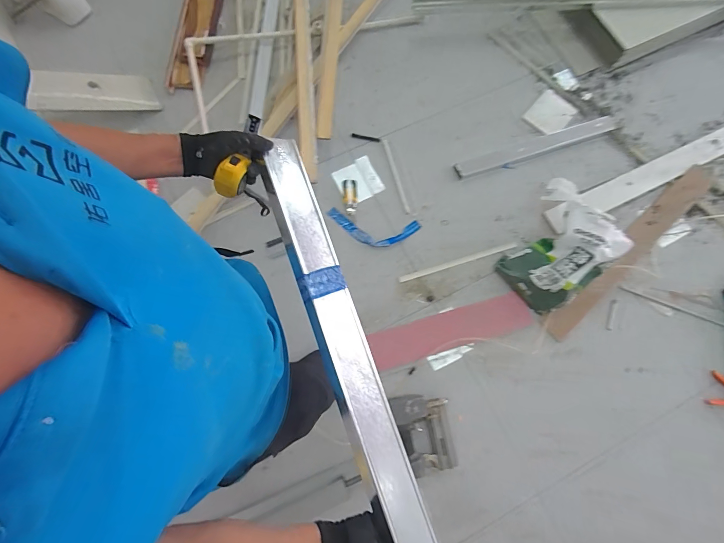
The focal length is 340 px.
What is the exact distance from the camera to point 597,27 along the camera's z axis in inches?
52.41

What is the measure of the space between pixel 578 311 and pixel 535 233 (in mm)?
337

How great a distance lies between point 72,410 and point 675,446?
160.5 centimetres

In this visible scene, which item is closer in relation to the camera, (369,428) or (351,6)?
(369,428)

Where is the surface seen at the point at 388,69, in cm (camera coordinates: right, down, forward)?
(11.7, -89.4, 149.3)

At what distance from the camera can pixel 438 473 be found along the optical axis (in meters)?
1.17

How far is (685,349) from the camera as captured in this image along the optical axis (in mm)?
1219

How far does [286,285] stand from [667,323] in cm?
142.5

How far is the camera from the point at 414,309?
1.34 meters

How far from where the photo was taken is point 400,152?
57.40 inches

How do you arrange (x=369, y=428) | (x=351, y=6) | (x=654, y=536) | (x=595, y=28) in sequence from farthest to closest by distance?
(x=351, y=6), (x=595, y=28), (x=654, y=536), (x=369, y=428)

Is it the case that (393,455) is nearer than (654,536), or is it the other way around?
(393,455)

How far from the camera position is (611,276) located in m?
1.27

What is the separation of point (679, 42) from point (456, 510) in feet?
6.53

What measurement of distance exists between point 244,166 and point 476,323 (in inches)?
41.31

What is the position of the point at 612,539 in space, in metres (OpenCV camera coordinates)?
(0.817, 0.872, 1.099)

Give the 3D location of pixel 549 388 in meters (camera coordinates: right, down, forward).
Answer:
(0.676, 0.421, 1.216)

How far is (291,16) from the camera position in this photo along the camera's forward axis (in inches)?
57.99

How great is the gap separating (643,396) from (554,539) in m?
0.57

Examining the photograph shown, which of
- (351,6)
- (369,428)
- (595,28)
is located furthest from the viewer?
(351,6)

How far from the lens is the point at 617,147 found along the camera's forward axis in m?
1.37

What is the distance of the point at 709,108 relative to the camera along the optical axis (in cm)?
131.6

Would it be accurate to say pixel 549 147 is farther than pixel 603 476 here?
Yes
